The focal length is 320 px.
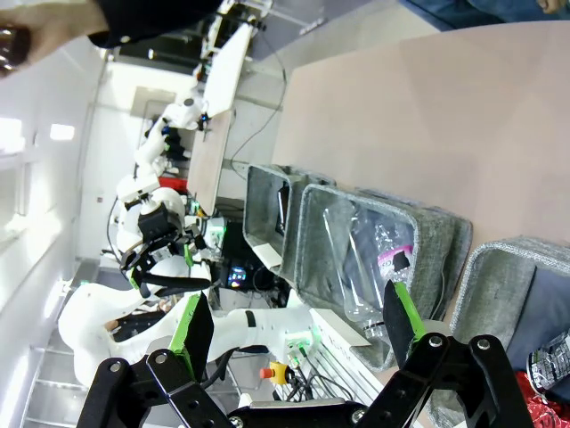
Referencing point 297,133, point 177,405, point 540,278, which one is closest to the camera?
point 177,405

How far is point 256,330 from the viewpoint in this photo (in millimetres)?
861

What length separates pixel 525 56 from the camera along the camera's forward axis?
29.7cm

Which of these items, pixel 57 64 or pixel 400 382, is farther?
pixel 57 64

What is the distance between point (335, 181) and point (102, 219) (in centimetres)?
561.3

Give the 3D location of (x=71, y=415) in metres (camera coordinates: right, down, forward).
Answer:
(-2.110, 1.899, 2.204)

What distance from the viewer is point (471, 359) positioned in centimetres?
8.7

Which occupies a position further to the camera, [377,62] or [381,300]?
[377,62]

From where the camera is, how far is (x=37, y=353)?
265.3cm

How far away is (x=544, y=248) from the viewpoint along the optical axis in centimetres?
23.4

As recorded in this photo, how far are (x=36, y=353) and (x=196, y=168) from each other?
2906 millimetres

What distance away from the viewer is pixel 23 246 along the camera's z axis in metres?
2.627

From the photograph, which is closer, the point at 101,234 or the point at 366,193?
the point at 366,193

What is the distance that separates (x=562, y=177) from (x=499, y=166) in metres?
0.091

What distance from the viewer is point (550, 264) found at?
19.0 centimetres

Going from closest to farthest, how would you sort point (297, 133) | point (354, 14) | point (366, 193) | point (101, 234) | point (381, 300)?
point (381, 300) < point (366, 193) < point (297, 133) < point (354, 14) < point (101, 234)

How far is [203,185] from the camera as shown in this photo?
6.494ft

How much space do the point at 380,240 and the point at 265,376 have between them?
775 millimetres

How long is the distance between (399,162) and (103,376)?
512mm

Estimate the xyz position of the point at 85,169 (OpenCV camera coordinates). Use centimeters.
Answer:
(-353.3, -86.9, 481.7)

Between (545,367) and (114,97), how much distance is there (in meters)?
6.039

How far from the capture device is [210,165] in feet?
6.180

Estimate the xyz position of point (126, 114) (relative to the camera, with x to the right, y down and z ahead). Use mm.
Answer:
(-2809, -1820, 4920)
